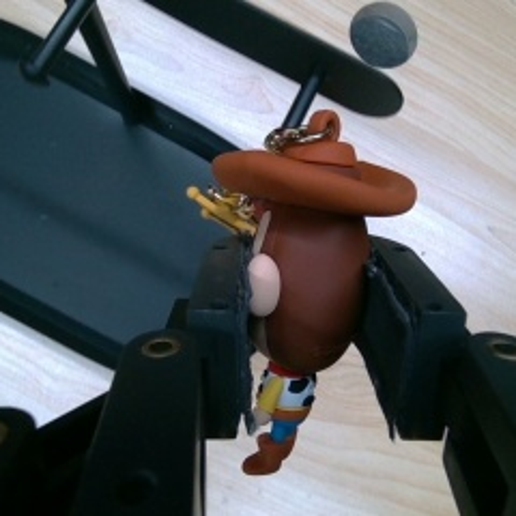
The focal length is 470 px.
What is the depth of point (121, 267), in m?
0.303
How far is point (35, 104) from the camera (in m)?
0.304
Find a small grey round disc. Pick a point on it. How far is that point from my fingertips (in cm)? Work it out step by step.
Where the fingertips would meet: pixel (302, 285), depth ≈ 11.2 cm
Small grey round disc: pixel (383, 35), depth ≈ 32.9 cm
Forward = object depth - fingertip depth = 32.9 - 11.2 = 21.7 cm
Right of the fingertips ≈ 7.5 cm
Down from the fingertips ≈ -16.4 cm
Straight-line distance = sqrt(forward^2 + right^2 + down^2) = sqrt(21.7^2 + 7.5^2 + (-16.4)^2) = 28.2 cm
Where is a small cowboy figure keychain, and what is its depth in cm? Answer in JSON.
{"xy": [308, 282], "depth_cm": 9.2}
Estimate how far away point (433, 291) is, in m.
0.080
